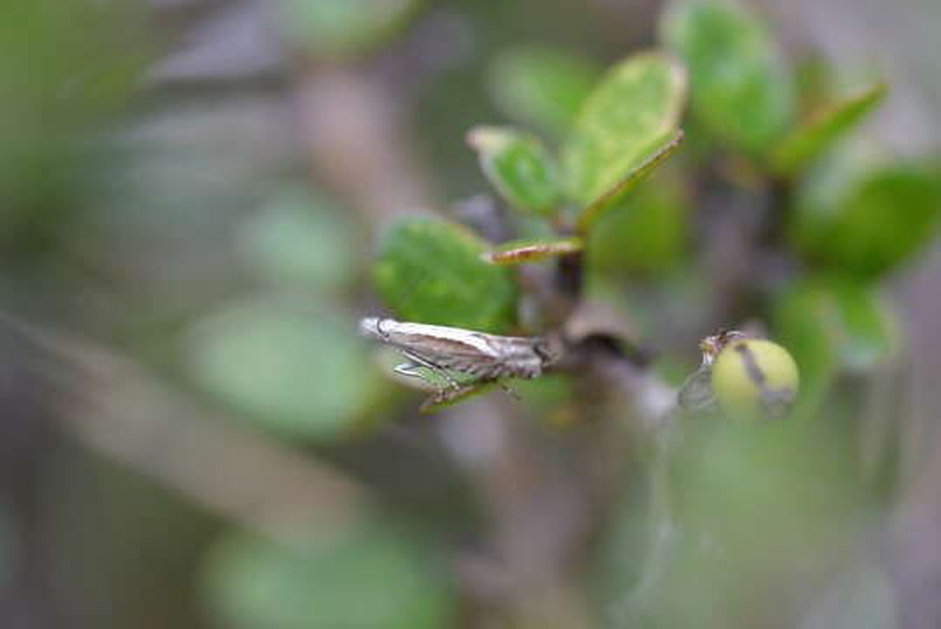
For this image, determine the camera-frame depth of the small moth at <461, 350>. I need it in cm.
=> Its depth is about 7.5 centimetres.
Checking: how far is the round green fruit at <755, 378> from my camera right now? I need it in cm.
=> The depth is 7.0 centimetres.
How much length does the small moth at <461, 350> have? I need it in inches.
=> Around 0.4 inches long.
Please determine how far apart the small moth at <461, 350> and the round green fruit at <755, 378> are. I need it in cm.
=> 1.6 centimetres
